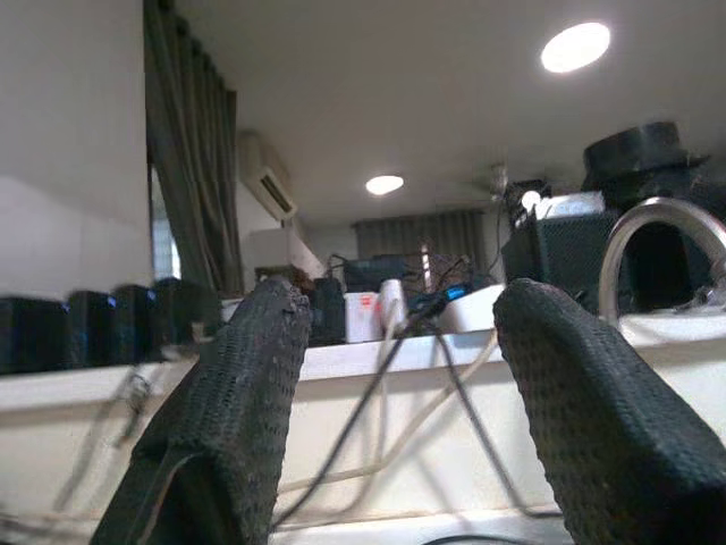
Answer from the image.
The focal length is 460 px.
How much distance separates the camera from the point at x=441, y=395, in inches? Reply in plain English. The camera sees the point at x=441, y=395 at a depth of 17.8 inches.
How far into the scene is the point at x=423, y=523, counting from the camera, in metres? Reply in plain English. The range from the camera to the point at x=423, y=523 is 0.504 metres.
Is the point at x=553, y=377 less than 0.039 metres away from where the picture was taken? no
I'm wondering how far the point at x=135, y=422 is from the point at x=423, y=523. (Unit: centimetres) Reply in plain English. Measured point to point, the point at x=423, y=523 and the point at x=135, y=422 are 32.7 centimetres apart.
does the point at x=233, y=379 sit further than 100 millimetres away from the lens no
